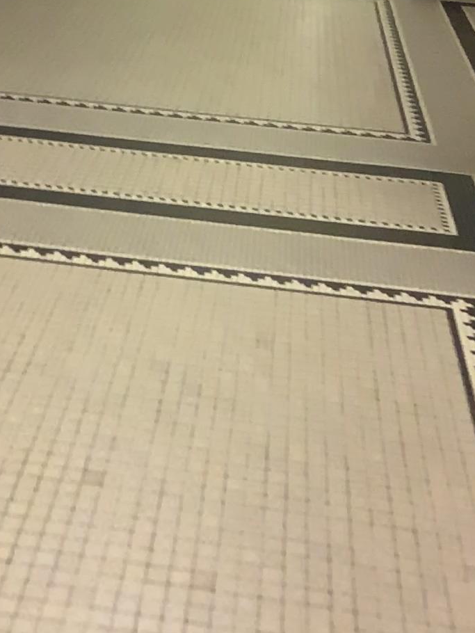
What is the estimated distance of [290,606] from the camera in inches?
82.3

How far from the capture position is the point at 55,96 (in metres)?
4.58

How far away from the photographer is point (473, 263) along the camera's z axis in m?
3.52

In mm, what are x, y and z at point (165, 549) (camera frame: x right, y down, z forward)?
(-142, 455, 2193)

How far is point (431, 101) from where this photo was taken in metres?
4.92

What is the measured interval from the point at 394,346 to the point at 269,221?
836mm

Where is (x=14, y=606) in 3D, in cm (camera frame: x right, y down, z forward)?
(-40, 52, 201)

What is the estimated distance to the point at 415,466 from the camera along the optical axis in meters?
2.53

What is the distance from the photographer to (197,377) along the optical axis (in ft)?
9.04

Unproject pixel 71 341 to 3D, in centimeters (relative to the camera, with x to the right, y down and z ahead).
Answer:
(-43, 6, 284)

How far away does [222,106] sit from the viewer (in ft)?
15.3

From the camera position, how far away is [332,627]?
2057mm

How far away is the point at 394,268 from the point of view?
3.42m
